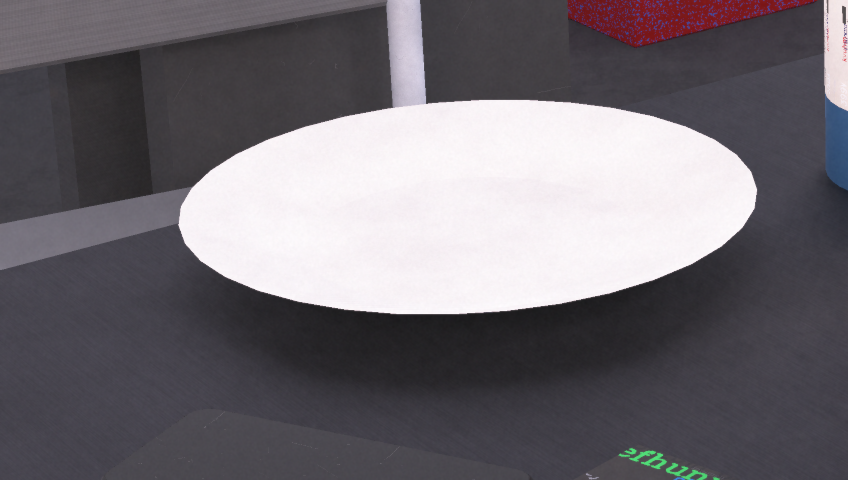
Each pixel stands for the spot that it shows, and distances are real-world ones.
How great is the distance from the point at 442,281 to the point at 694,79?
2775mm

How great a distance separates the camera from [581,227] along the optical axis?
1.448 m

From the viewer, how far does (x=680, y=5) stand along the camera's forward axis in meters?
4.283

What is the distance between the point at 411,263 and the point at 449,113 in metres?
0.152

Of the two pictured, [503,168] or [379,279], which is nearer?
[379,279]

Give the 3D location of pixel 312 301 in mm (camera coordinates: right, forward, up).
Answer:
(-47, 1337, -26)

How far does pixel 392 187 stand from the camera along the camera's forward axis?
1.508 m

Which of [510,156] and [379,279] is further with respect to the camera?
[510,156]

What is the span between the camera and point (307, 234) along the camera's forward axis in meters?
1.459

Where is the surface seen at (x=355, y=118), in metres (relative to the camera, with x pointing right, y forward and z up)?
(-0.034, 1.546, 0.060)

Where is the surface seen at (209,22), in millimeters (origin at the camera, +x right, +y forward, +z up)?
(-173, 2534, 175)

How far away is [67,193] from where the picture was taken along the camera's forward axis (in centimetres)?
270.8

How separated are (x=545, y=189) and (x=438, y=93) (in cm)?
124.2

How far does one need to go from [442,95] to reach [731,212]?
133.4cm

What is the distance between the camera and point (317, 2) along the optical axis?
2565 mm

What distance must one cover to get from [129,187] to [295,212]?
4.102ft

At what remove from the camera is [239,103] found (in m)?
2.631

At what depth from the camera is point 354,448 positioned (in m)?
1.237

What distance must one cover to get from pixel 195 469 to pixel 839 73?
1.330 feet

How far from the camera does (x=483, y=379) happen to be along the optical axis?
1.309 m
